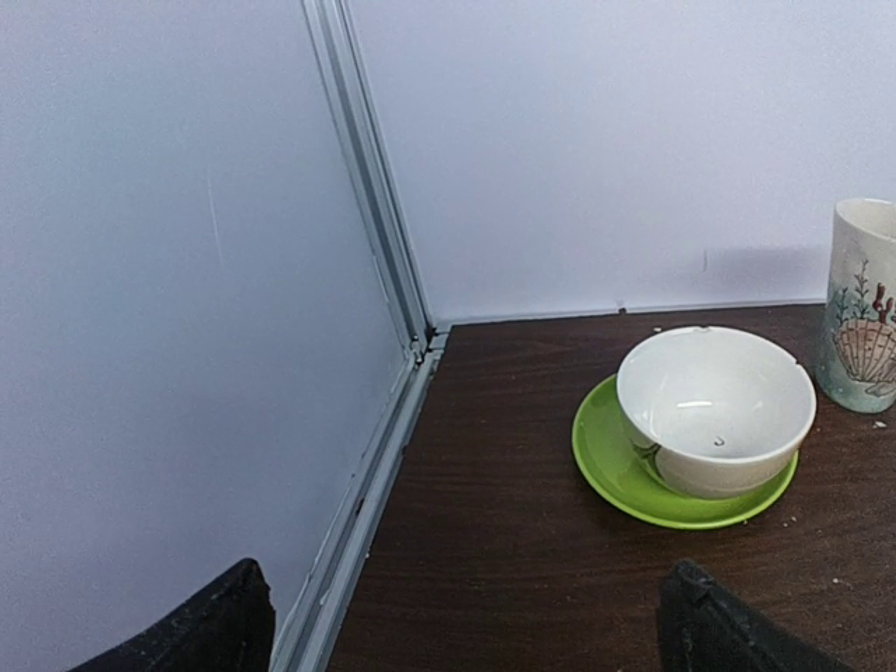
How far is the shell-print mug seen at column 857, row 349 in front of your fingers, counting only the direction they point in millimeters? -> 162
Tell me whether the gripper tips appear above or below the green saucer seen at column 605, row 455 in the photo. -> below
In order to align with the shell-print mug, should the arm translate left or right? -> right
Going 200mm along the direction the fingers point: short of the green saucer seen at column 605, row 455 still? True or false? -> false
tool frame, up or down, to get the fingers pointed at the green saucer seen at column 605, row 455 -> down
